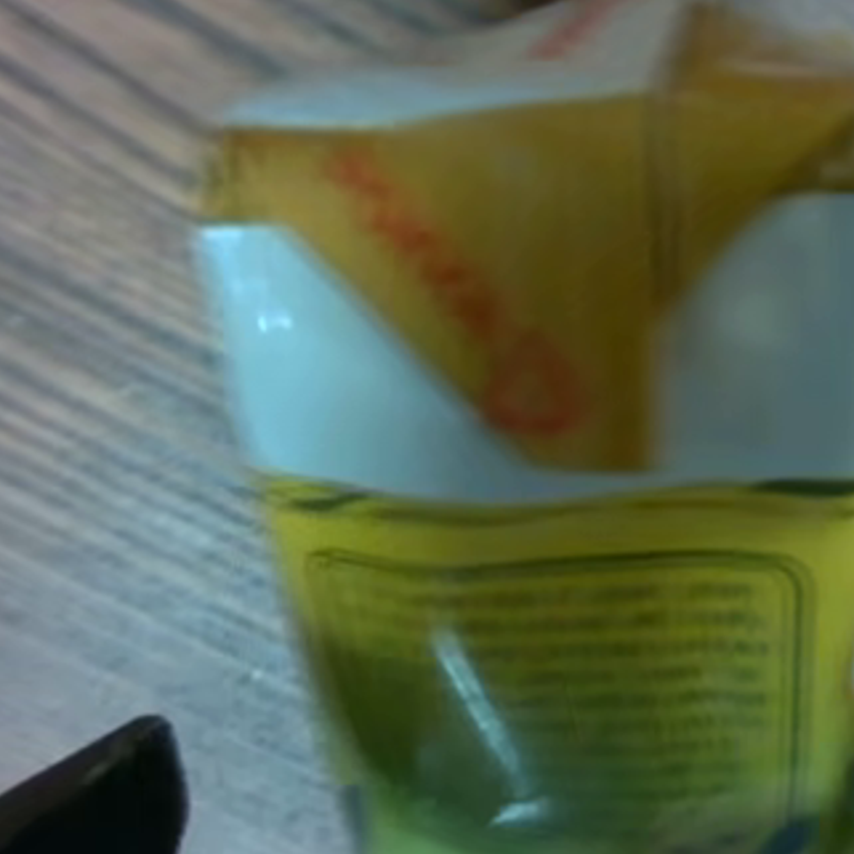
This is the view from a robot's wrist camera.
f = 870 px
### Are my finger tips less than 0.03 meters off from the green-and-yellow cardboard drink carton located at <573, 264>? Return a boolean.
false

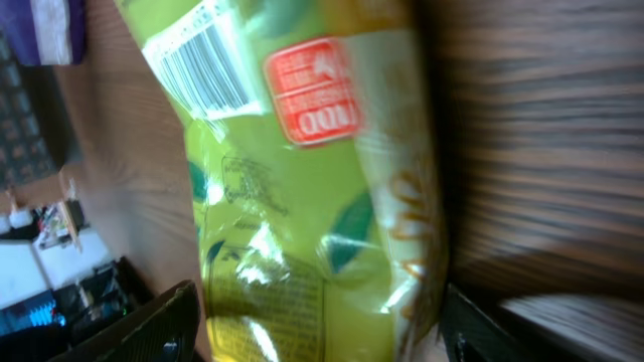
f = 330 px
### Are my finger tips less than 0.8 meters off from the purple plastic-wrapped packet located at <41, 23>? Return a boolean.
true

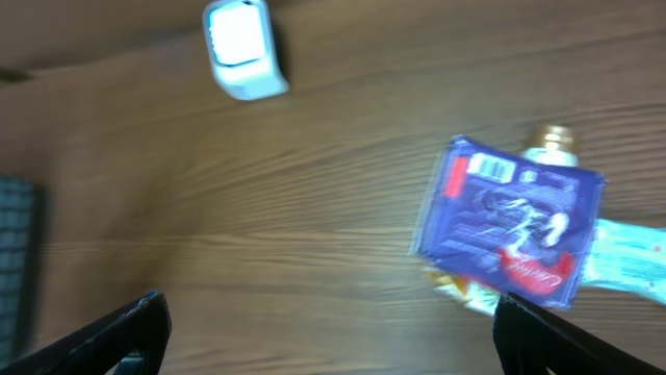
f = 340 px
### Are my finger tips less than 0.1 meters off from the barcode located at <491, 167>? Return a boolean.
false

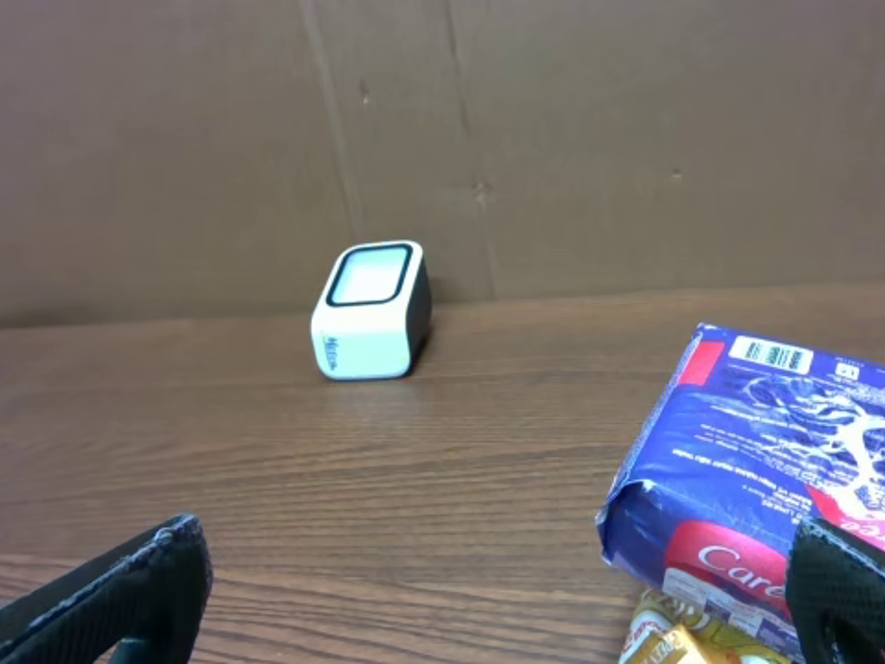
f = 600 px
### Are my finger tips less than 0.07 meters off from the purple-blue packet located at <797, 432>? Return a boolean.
false

